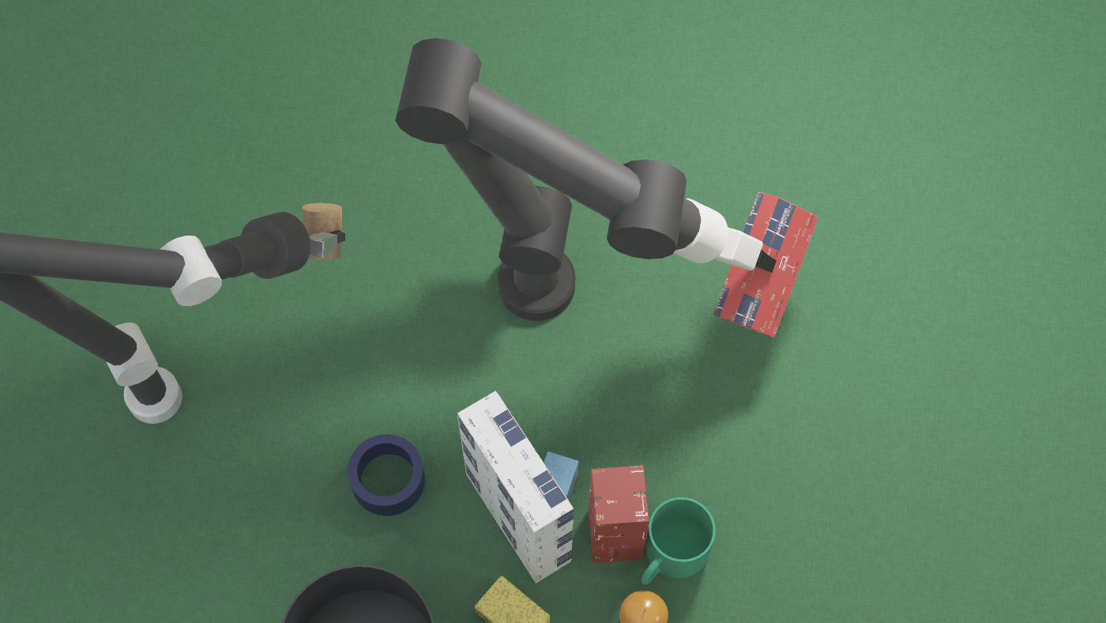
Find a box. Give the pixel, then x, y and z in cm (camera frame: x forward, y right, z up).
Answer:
(618, 514), at (208.9, 8.2, -25.5)

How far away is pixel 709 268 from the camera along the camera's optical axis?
2430 millimetres

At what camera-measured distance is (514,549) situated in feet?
7.390

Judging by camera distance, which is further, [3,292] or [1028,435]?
[1028,435]

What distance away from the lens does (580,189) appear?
1.979m

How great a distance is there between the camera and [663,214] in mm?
1985

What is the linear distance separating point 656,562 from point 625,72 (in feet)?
2.619

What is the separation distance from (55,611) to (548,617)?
2.177 ft

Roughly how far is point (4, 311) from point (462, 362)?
2.197ft

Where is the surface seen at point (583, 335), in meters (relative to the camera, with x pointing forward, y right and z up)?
(2.387, 0.044, -0.035)

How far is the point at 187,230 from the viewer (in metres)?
2.453

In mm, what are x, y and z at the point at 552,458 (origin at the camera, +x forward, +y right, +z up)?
(2251, -1, -199)

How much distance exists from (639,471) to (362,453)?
40.2 centimetres

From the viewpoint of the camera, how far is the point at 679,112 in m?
2.534

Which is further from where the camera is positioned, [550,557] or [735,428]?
[735,428]

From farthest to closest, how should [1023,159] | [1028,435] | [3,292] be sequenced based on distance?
[1023,159]
[1028,435]
[3,292]

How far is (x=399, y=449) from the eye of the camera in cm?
228.3

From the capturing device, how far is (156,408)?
2.305m
